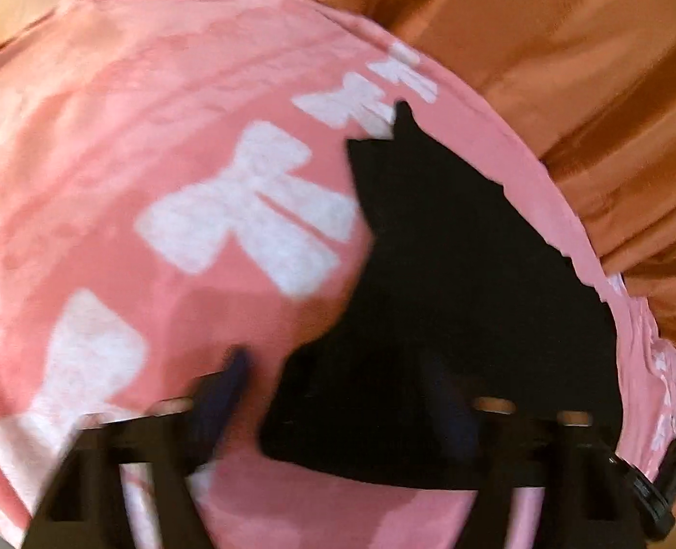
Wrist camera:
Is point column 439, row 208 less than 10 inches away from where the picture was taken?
yep

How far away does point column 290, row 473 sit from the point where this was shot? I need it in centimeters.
10.1 centimeters or so.

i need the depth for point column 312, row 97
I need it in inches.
7.8 inches from the camera.

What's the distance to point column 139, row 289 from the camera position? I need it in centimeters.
Point column 139, row 289 sits about 10.3 centimeters away.

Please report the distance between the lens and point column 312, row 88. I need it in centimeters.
20.3 centimeters or so.

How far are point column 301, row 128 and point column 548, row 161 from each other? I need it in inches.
That's roughly 17.9 inches.

